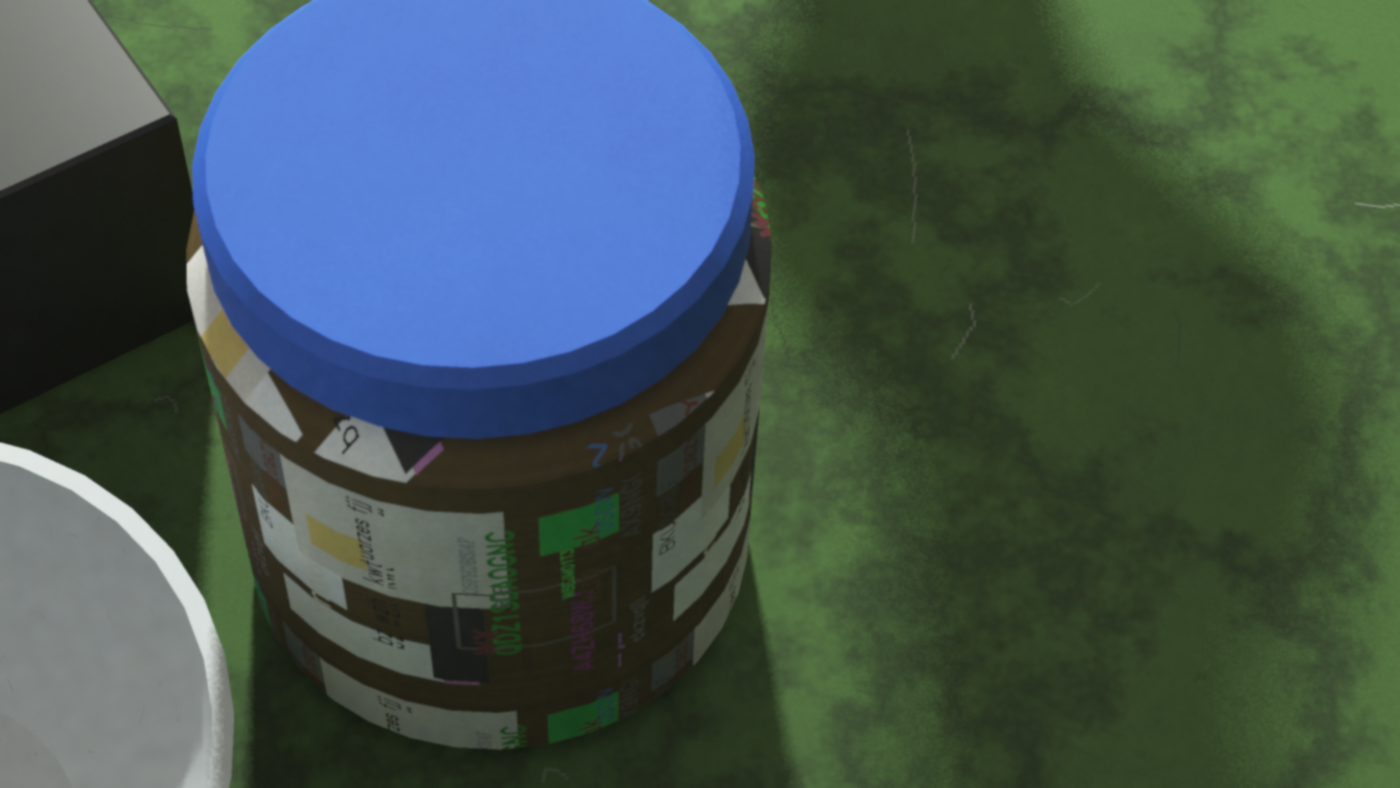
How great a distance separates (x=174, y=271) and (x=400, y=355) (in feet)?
0.411

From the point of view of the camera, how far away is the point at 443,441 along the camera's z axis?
327 mm

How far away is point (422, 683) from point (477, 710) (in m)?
0.010

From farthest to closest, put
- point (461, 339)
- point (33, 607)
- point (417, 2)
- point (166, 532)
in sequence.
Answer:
point (166, 532) → point (33, 607) → point (417, 2) → point (461, 339)

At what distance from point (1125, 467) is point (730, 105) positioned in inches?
4.86

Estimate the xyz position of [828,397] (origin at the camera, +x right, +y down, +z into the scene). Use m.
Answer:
(0.022, 0.001, 0.436)

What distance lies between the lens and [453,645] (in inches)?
14.28

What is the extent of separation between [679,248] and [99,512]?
0.346ft

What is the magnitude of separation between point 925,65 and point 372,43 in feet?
0.534

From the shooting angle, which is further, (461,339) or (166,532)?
(166,532)

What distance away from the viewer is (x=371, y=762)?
39.4 cm

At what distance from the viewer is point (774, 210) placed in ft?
1.509

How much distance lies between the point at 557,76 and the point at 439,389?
0.173ft

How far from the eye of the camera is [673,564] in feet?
1.197

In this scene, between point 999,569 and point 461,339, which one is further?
point 999,569

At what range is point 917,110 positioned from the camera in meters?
0.475

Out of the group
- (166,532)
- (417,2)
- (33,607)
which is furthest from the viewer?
(166,532)

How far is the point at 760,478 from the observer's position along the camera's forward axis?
0.426 m

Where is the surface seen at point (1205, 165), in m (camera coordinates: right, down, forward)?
(0.094, -0.043, 0.469)

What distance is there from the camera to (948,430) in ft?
1.421

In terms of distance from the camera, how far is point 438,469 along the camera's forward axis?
1.075ft

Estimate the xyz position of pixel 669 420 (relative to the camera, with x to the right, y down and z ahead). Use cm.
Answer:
(-0.4, 0.4, 33.4)
